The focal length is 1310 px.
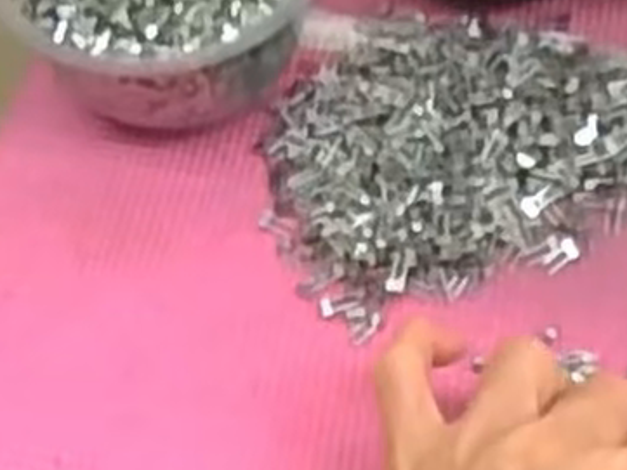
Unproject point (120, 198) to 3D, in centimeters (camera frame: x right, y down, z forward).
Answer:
(-6.6, -1.2, 45.0)

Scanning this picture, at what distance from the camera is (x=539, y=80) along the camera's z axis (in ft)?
1.47

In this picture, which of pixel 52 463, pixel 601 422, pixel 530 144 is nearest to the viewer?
pixel 601 422

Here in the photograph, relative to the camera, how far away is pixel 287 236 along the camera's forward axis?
0.43 metres

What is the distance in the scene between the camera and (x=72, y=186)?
1.483ft

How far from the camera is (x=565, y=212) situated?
43.2cm

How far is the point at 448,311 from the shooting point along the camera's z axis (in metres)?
0.41

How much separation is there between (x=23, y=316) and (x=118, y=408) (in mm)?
47

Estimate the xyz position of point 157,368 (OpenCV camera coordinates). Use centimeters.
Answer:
(-4.9, 4.2, 41.5)

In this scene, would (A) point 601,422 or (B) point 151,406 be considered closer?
(A) point 601,422

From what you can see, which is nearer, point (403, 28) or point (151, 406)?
point (151, 406)

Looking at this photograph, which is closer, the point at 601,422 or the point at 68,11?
the point at 601,422

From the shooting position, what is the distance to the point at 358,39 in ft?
1.57

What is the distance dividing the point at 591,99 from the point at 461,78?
0.04 metres

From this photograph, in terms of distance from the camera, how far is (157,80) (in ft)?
1.37

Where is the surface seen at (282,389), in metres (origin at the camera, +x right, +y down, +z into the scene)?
(-0.010, 0.048, 0.407)

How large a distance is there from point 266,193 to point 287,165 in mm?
12

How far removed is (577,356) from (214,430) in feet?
0.37

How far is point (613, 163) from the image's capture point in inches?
17.18

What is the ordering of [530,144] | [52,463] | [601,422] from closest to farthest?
[601,422]
[52,463]
[530,144]

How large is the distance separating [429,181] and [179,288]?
9.0 cm

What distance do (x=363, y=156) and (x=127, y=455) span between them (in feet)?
0.41

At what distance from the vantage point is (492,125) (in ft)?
1.45
